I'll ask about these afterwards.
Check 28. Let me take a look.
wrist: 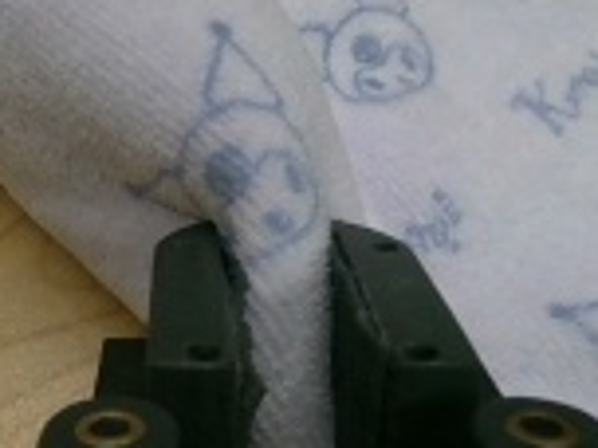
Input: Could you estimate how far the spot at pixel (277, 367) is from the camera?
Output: 9.6 cm
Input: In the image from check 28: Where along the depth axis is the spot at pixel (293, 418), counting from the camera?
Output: 9.5 cm
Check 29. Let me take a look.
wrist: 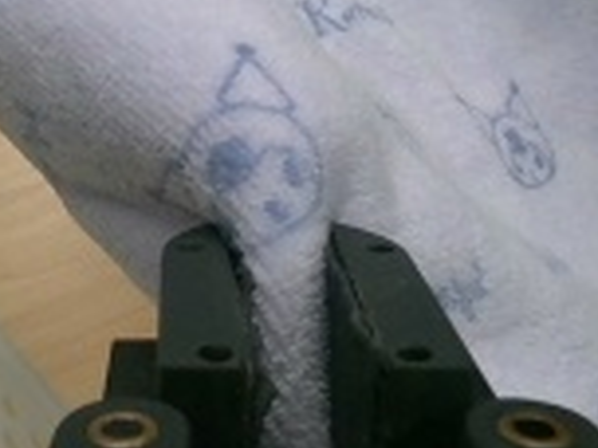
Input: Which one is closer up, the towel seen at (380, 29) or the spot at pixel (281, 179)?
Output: The spot at pixel (281, 179)
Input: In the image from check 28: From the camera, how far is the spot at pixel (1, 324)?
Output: 11.4 cm
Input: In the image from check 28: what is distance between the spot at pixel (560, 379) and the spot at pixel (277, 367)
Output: 4.0 cm
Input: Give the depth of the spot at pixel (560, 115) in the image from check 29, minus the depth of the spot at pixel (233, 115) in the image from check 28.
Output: 10.0 cm
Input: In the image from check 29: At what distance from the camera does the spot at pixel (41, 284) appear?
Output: 36.4 cm
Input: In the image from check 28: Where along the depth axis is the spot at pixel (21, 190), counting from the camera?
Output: 11.1 cm
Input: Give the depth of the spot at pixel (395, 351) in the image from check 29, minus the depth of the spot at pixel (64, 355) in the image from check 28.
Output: -3.5 cm
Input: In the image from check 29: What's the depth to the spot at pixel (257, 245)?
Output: 10.2 cm
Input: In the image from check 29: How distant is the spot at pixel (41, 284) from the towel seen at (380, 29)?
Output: 23.5 cm
